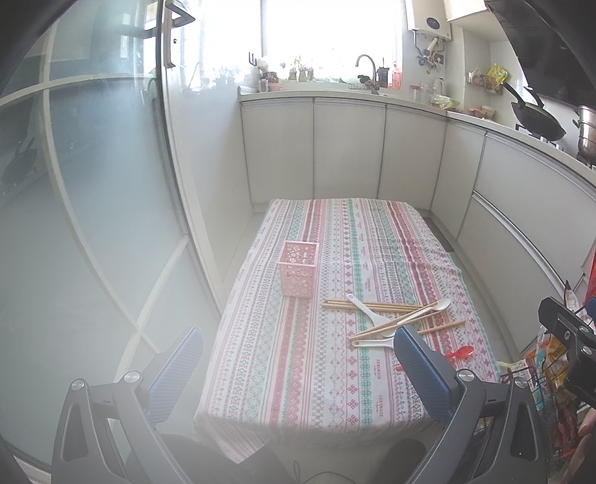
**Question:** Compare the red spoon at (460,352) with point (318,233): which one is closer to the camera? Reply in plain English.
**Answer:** Measured from the camera, the closer of the red spoon at (460,352) and point (318,233) is the red spoon at (460,352).

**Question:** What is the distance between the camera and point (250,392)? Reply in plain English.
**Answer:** The depth of point (250,392) is 33.8 cm.

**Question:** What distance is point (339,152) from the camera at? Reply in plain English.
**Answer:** Point (339,152) appears at a camera distance of 119.2 cm.

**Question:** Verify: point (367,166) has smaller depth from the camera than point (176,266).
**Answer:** no

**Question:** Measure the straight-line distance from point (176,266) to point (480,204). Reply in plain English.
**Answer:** Point (480,204) lies at a distance from point (176,266) of about 122.5 cm.

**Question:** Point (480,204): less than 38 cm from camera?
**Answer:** no

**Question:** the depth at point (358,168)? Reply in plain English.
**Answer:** The range from the camera to point (358,168) is 124.0 cm.

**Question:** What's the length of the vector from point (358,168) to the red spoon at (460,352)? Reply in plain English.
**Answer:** From point (358,168) to the red spoon at (460,352) it is 114.7 cm.

